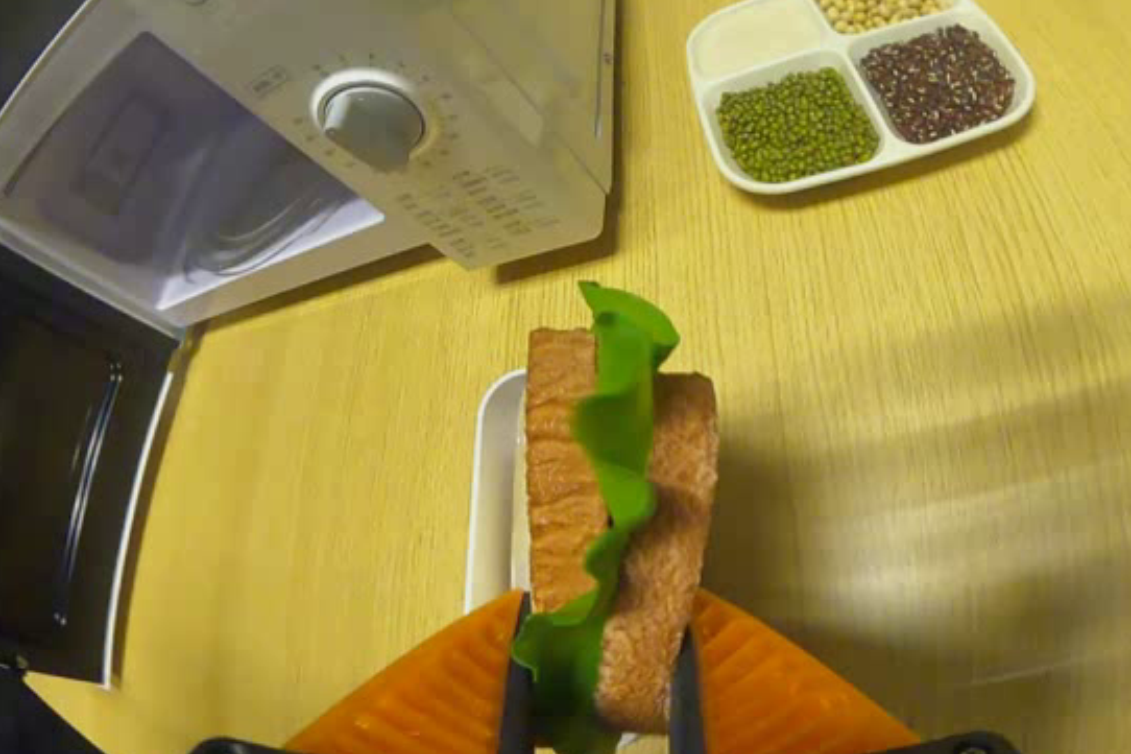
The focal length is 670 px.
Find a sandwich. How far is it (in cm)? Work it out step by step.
Position in the image: (618, 416)
Edge pixels: (529, 521), (708, 530)
Size in pixels = sqrt((708 - 529)^2 + (530 - 521)^2) = 179 px
True size: about 3.4 cm
Depth = focal length * true size / size in pixels = 670 * 3.4 / 179 = 12.7 cm
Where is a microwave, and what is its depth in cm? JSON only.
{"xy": [311, 103], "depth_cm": 22.7}
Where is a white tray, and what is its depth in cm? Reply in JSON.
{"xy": [766, 34], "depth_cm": 32.1}
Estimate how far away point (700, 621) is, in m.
0.117
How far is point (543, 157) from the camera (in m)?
0.264
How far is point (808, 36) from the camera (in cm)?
30.6
